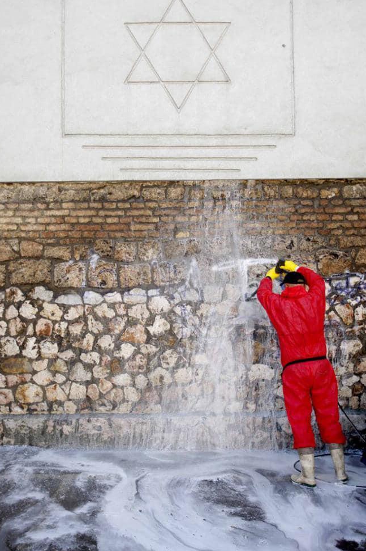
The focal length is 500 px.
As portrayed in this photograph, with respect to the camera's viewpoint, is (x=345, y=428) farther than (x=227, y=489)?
Yes

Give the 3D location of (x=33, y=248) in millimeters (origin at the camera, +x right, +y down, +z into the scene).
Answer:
(-1460, -269, 4899)

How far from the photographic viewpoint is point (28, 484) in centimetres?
399

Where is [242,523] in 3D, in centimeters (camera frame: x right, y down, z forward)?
(41, 168, 342)

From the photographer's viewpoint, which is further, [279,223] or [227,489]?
[279,223]

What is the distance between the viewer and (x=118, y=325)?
192 inches

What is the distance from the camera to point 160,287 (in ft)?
16.0

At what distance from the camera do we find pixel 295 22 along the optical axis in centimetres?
495

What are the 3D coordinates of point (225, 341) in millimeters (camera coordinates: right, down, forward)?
(414, 635, 4853)

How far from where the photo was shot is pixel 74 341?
4.87 m

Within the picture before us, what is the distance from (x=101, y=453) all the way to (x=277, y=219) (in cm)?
277

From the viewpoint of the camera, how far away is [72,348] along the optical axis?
487 cm

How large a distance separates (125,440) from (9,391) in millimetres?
1221

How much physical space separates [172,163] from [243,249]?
1097 millimetres

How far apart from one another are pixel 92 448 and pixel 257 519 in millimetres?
1898

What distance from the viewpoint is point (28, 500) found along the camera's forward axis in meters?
3.71

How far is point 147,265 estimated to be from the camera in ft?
16.0

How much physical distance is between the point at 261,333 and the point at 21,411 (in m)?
2.45

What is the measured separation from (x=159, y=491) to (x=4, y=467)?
1399mm

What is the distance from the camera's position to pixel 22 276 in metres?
4.90
